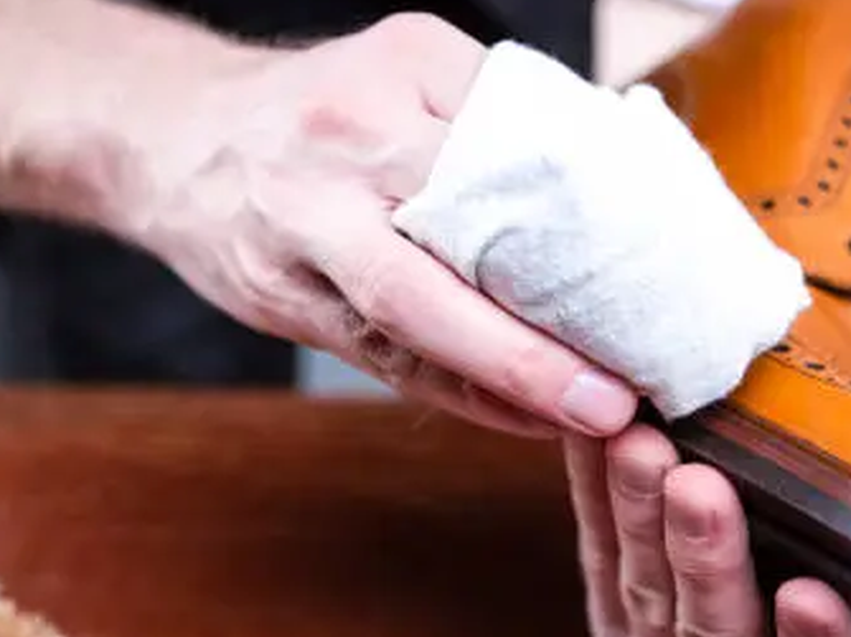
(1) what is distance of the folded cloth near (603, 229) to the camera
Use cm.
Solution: 66.8 centimetres.
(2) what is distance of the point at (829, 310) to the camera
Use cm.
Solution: 76.4 centimetres.
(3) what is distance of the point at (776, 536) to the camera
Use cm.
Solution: 70.1 centimetres.
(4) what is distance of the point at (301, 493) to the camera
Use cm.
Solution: 92.1 centimetres.
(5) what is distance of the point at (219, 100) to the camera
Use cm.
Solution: 73.8 centimetres.
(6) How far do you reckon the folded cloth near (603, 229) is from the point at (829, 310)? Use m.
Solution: 0.118 metres.
